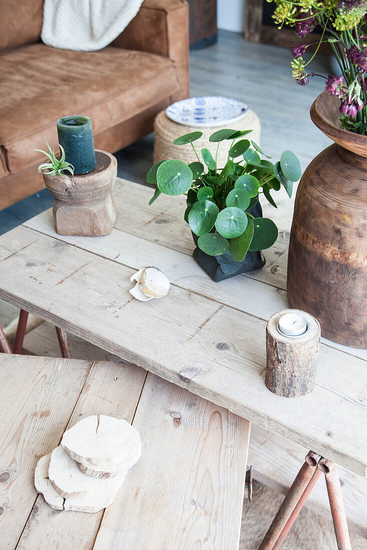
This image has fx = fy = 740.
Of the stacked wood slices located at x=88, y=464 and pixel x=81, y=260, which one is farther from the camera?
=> Pixel x=81, y=260 is further.
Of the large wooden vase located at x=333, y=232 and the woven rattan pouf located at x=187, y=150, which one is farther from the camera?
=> The woven rattan pouf is further.
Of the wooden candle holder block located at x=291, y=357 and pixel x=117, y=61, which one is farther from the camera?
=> Pixel x=117, y=61 is further.
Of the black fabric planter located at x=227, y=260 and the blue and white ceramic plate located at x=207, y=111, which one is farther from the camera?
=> The blue and white ceramic plate is further.
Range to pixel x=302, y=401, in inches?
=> 40.8 inches, roughly.
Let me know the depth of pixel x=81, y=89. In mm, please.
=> Its depth is about 2057 millimetres.
